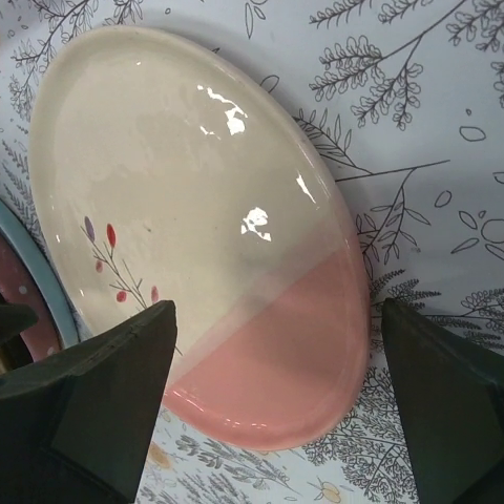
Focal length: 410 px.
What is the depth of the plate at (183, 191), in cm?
17.1
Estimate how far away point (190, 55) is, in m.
0.141
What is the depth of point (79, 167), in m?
0.211
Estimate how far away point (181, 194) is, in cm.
17.6
